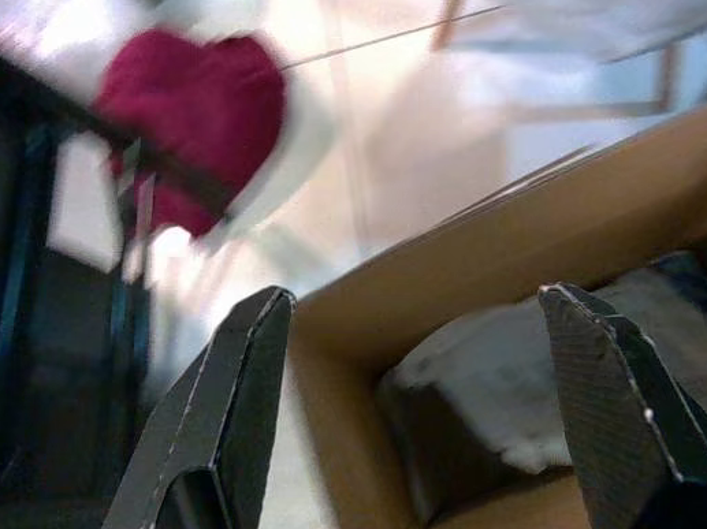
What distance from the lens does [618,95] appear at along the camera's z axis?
0.791 metres

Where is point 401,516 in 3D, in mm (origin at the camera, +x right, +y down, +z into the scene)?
(42, 218, 488)

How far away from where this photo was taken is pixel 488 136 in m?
0.823

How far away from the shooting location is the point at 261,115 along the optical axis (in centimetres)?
86.2

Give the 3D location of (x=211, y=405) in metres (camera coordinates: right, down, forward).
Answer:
(-0.019, 0.019, 0.075)

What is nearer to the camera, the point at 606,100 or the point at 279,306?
the point at 279,306

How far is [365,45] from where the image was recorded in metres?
0.928

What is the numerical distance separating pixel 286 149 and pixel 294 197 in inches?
3.54

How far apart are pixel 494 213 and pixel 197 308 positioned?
1.974 feet

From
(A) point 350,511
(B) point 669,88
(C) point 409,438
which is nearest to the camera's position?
(A) point 350,511

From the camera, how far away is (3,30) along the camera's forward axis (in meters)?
0.768

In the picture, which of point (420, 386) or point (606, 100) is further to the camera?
point (606, 100)

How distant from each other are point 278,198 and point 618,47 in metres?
0.525

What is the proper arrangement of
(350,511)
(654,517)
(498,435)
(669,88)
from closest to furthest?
(654,517)
(350,511)
(498,435)
(669,88)

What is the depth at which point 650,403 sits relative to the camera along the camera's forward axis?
2.85 inches

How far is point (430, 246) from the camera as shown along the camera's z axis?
1.194 ft

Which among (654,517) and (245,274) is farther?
(245,274)

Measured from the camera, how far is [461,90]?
855mm

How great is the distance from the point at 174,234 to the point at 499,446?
2.045ft

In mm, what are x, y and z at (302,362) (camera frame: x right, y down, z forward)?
(-35, 69, 396)

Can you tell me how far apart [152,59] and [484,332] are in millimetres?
606

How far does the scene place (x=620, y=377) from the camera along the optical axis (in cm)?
7.9

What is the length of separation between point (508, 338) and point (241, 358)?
0.494 m
